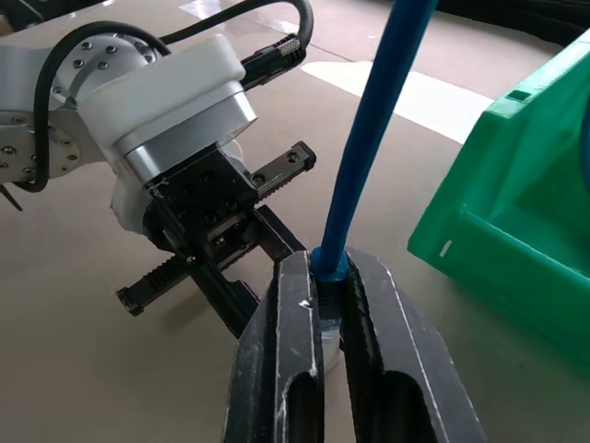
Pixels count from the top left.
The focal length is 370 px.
Which is nearer to the camera, would you say: point <484, 17> or point <134, 146>?
Answer: Point <134, 146>.
Could you tell me how far apart point <185, 214> and point <275, 313> really are? (in m)
Answer: 0.09 m.
Give me the depth of point <275, 313>. (in m)
Answer: 0.07 m.
